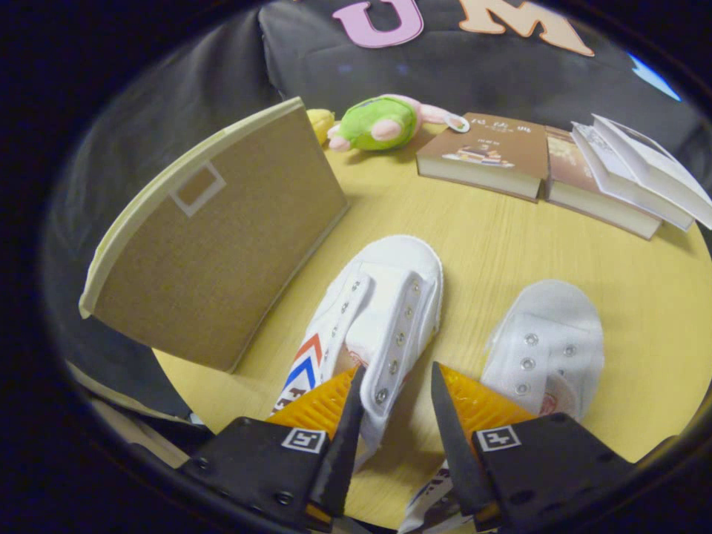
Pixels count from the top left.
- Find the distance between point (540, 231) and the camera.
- 0.197 metres.
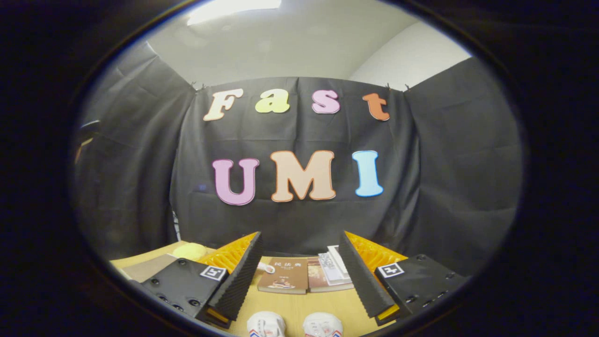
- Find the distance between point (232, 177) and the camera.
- 0.849 metres.
